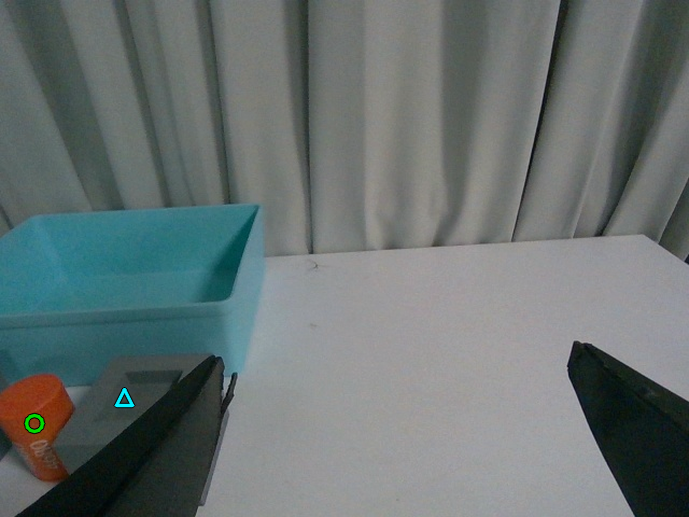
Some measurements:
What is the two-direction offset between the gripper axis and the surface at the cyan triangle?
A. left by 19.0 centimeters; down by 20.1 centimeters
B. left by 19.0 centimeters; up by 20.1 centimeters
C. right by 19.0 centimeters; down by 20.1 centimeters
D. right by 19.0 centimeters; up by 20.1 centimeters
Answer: A
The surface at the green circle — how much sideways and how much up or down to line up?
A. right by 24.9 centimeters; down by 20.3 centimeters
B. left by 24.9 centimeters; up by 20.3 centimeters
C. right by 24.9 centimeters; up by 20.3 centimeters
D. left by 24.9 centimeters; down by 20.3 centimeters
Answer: D
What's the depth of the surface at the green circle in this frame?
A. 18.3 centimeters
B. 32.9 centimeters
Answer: B
